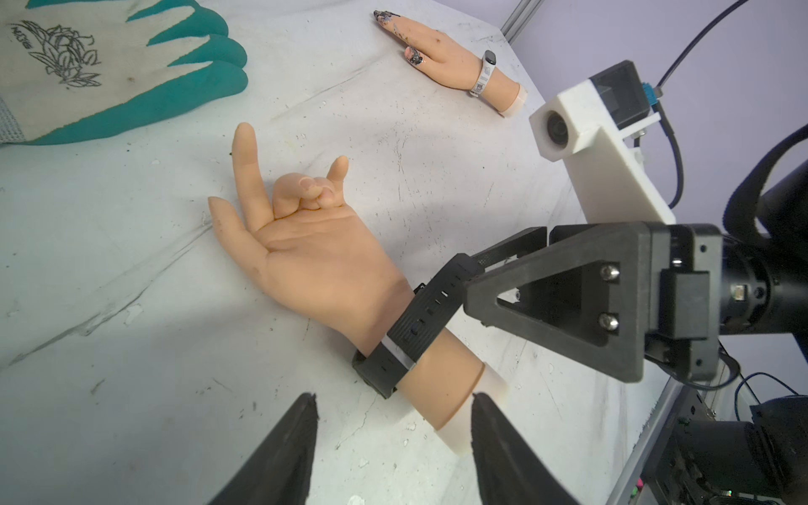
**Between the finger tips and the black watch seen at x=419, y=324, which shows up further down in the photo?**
The finger tips.

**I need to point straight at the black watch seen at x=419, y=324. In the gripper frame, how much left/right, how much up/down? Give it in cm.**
1 cm right, 2 cm down.

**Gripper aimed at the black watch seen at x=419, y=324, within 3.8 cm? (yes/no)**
Yes.

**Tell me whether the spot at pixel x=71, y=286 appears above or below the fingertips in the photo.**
Above.

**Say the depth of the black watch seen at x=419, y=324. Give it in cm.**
~16 cm.

